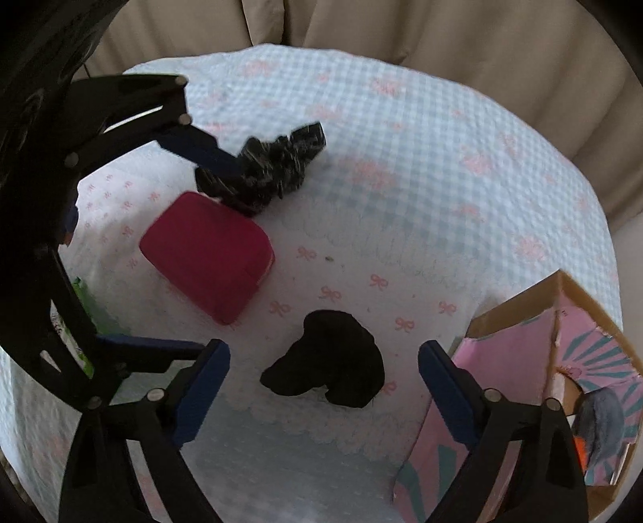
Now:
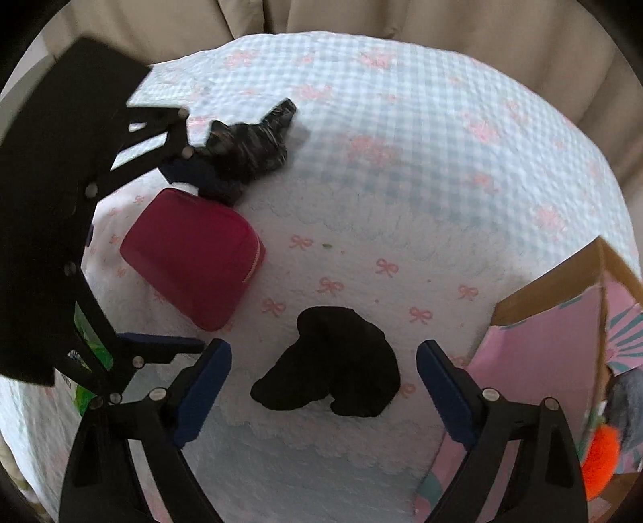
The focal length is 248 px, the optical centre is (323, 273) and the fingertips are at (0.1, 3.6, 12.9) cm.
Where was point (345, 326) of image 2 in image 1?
[343, 327]
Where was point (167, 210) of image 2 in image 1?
[188, 212]
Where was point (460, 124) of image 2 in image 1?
[456, 156]
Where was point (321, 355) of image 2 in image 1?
[321, 351]
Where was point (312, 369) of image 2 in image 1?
[312, 362]
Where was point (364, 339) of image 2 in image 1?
[359, 340]
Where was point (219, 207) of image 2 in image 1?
[237, 215]
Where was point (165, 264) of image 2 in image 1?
[181, 260]
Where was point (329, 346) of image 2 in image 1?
[329, 343]
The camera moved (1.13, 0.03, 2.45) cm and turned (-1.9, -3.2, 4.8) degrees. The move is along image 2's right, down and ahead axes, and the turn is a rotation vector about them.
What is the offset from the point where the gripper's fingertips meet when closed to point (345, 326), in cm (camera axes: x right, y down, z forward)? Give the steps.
Match in image 1: (343, 327)
Lens distortion: small
With the camera's turn undone = (343, 327) rotated by (1.9, 3.2, -4.8) degrees = (361, 316)
Disparity in x = 361 - 345 = 16 px
Pixels from centre = 361 - 323 = 38 px
Depth = (focal length × move right - pixels from centre × move ahead) / disparity = (248 × 1.13 - 38 × 2.45) / 16 = (280.24 - 93.1) / 16 = 187.14 / 16 = 11.7 cm
Right of the camera = (x - centre x) × depth / focal length = (345 - 323) × 11.7 / 248 = 1.0 cm
Down from the camera = (y - centre y) × depth / focal length = (326 - 273) × 11.7 / 248 = 2.5 cm
Offset = (right, down, depth) - fingertips = (1.0, 2.5, 11.7) - (0.1, 3.6, 12.9) = (0.9, -1.1, -1.2) cm
If I closed now, would that point be between the fingertips? maybe
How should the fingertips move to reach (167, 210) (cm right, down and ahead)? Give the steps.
Match in image 1: (188, 212)
Lens distortion: too large to triangulate
Depth by eye ≈ 13.6 cm
Right of the camera ≈ -10.2 cm
Down from the camera ≈ -4.2 cm
Offset = (right, down, depth) - fingertips = (-10.2, -4.2, 13.6) - (0.1, 3.6, 12.9) = (-10.3, -7.8, 0.7) cm
If I closed now, would that point be between the fingertips? no
